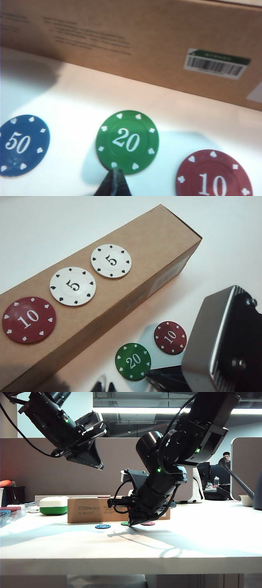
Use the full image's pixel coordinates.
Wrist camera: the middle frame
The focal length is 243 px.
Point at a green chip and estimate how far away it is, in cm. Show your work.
Pixel: (133, 361)
Endpoints: (119, 348), (145, 374)
Size in the image = sqrt((145 - 119)^2 + (374 - 348)^2) = 37 px
Real size ≈ 3.8 cm
Distance = focal length * real size / size in the image = 243 * 3.8 / 37 = 25.0 cm
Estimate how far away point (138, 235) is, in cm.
25.3
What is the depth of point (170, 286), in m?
0.314
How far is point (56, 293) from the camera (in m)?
0.203
